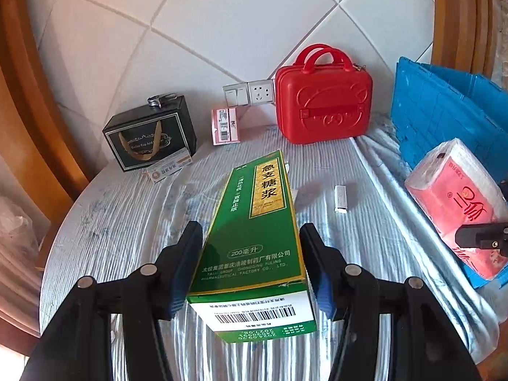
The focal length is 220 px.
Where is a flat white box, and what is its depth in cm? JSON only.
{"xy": [169, 167], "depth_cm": 65.3}
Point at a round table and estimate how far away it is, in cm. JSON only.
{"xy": [122, 233], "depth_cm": 51.3}
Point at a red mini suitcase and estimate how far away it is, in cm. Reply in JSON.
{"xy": [322, 105], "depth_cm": 58.7}
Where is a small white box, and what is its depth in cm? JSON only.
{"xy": [341, 199], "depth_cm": 49.5}
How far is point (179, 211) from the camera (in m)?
0.549
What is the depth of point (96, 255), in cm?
46.1
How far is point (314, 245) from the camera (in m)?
0.095
